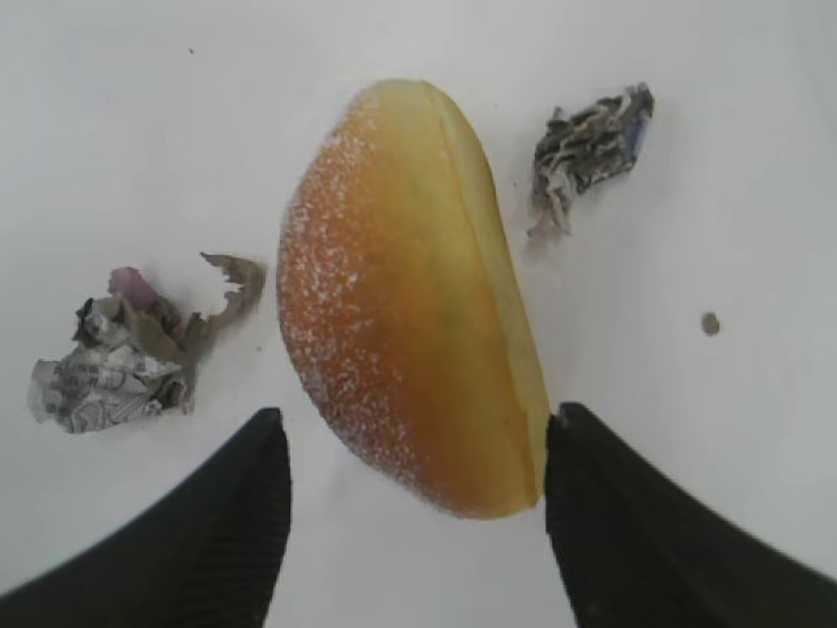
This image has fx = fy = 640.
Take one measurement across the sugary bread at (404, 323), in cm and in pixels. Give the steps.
True size ≈ 10.8 cm
Opposite edges: (349, 106), (453, 512)
Size in the image = √((453 - 349)² + (512 - 106)²) = 419 px
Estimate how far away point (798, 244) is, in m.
0.195
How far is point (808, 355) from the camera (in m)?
0.195
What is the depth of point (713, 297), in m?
0.197
